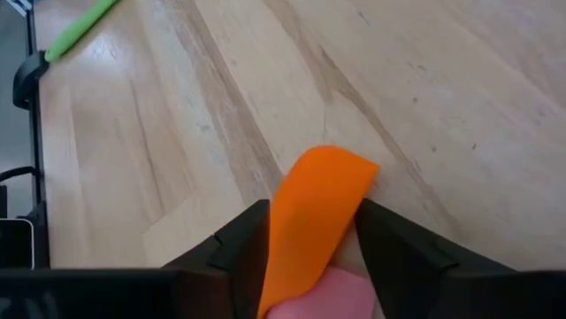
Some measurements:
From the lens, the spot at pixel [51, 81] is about 11 inches away.
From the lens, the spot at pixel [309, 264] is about 4 inches away.
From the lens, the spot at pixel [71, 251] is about 8 inches away.
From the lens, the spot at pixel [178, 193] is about 6 inches away.
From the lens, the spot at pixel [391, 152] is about 4 inches away.
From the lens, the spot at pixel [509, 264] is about 3 inches away.
